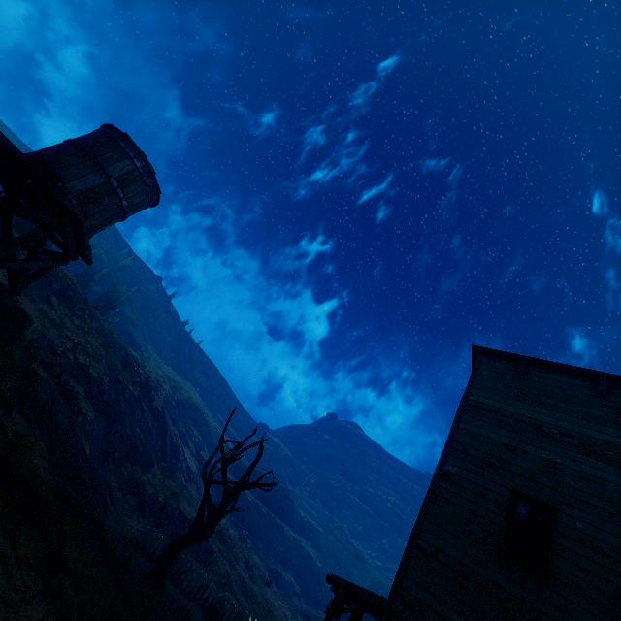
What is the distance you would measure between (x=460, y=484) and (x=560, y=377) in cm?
437

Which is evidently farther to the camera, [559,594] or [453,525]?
[453,525]

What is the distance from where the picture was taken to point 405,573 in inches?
259

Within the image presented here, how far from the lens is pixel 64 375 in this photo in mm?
12688

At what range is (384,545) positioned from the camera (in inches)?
3103

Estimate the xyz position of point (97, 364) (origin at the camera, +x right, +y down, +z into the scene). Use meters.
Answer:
(-13.85, 3.50, 20.19)

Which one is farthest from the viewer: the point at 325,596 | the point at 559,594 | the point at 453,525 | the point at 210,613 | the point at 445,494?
the point at 325,596

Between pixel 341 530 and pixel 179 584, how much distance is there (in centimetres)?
6271

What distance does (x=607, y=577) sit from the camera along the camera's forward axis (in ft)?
18.7

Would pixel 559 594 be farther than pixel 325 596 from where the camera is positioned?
No

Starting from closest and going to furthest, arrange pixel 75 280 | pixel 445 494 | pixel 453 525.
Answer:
pixel 453 525
pixel 445 494
pixel 75 280

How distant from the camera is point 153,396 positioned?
29078 mm

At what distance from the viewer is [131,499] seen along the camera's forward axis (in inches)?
695

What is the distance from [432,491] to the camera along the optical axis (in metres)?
7.60

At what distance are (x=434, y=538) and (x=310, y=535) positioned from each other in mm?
59285

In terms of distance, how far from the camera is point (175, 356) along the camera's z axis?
251 ft

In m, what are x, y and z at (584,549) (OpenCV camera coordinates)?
(5.37, 4.69, 6.09)

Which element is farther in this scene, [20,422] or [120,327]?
[120,327]

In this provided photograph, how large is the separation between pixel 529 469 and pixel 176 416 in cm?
4363

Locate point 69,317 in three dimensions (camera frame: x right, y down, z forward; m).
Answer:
(-15.75, 0.48, 20.28)

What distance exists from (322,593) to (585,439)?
53.1m

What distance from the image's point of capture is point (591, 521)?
20.9 ft

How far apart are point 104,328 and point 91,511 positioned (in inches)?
838
